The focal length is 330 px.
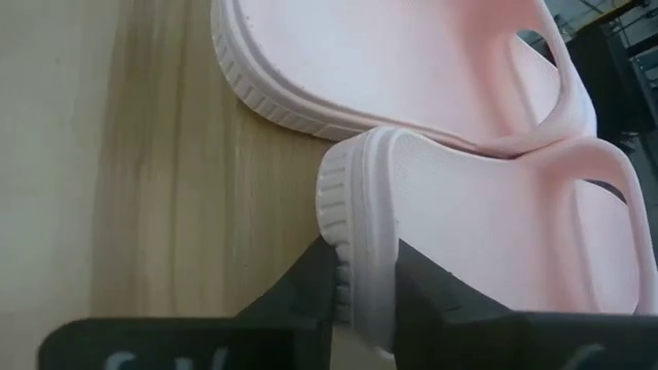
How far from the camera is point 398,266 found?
83 mm

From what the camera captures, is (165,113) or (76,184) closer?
(76,184)

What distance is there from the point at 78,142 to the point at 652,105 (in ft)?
8.456

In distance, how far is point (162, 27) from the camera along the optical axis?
0.285 metres

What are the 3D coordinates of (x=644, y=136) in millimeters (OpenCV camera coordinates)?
(1811, -289, 1889)

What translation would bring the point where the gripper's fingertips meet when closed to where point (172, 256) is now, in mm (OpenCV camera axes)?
(-122, 32, 131)

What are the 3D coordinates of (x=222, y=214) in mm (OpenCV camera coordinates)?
(-82, 22, 265)

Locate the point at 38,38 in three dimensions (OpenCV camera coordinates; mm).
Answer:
(-207, -107, 238)

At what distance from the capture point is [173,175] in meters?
0.256

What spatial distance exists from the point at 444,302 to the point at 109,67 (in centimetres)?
29.3

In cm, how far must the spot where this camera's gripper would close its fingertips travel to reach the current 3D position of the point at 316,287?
4.2

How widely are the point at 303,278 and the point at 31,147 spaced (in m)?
0.244

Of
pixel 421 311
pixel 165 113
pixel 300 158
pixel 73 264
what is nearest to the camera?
pixel 421 311

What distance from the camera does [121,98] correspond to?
254mm

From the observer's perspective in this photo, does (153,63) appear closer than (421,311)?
No

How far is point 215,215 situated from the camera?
0.262 meters

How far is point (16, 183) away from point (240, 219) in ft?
0.469

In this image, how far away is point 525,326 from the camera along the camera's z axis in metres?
0.039

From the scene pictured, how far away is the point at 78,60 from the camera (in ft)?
0.810

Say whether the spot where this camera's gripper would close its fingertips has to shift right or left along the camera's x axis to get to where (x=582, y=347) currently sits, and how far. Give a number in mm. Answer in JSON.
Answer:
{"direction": "right", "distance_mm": 18}

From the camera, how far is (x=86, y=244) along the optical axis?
0.717 ft

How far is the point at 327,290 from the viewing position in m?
0.071

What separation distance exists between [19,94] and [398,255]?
10.89 inches

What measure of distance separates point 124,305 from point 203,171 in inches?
4.29

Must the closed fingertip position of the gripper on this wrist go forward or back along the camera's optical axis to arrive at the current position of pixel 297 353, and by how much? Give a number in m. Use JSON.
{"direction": "back", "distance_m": 0.071}

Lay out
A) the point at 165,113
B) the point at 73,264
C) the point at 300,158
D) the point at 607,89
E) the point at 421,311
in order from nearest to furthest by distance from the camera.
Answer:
the point at 421,311
the point at 73,264
the point at 165,113
the point at 300,158
the point at 607,89

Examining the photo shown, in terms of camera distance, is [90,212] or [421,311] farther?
[90,212]
